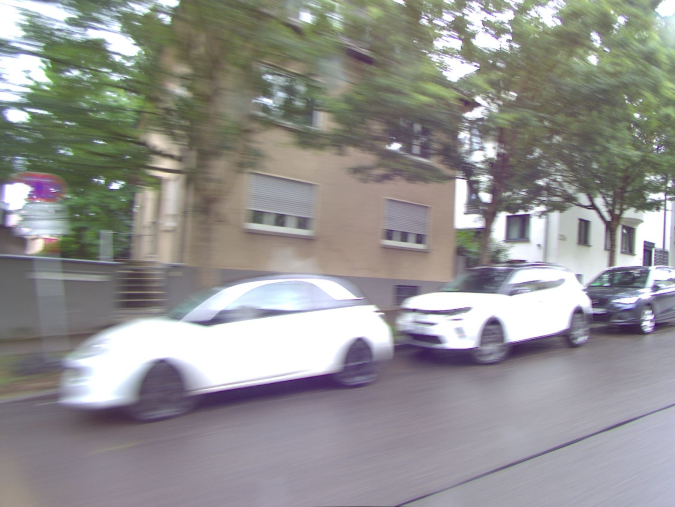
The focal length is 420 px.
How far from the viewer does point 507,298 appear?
22.2ft

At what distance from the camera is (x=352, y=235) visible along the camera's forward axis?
1291 cm

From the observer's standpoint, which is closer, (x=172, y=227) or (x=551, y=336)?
(x=551, y=336)

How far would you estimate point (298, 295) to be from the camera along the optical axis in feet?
17.1

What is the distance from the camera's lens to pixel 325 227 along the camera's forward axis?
12426mm

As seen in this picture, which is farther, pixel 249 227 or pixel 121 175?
pixel 249 227

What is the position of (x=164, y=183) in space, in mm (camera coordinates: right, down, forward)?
(-5319, -2086, 13249)

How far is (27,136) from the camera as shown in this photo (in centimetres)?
751

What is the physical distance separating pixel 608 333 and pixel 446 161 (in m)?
5.15

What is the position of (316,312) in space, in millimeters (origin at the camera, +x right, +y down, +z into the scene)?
(-254, 714, 5214)

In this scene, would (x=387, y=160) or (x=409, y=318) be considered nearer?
(x=409, y=318)

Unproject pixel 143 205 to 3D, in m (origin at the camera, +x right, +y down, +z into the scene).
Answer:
(-8.13, -1.96, 18.09)

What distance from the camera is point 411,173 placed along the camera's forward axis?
910cm

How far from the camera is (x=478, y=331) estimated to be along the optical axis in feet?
21.2

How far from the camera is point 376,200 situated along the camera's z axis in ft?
43.9

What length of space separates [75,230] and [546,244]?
68.9ft

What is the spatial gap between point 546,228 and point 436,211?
699cm

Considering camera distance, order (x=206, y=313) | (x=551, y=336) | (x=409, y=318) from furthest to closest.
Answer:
1. (x=551, y=336)
2. (x=409, y=318)
3. (x=206, y=313)

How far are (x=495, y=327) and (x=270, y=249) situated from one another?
6.84 metres

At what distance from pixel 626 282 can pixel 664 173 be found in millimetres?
11276

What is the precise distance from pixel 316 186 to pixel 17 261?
279 inches

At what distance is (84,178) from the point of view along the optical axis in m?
8.32

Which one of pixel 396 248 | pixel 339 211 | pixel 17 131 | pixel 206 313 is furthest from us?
pixel 396 248
